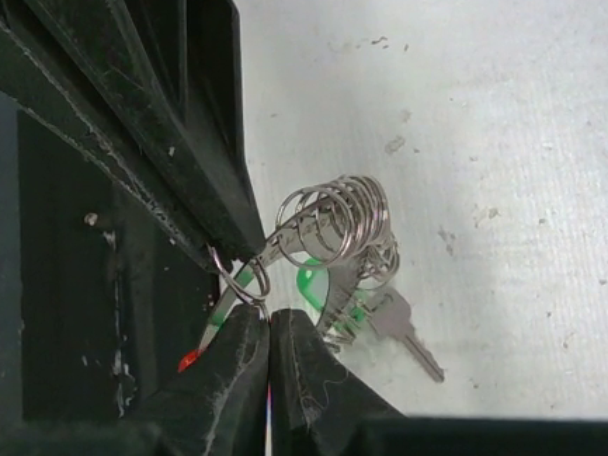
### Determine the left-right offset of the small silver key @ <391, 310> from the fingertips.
About 6.0 centimetres to the right, I think.

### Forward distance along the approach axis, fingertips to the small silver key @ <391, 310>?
Looks like 9.5 centimetres.

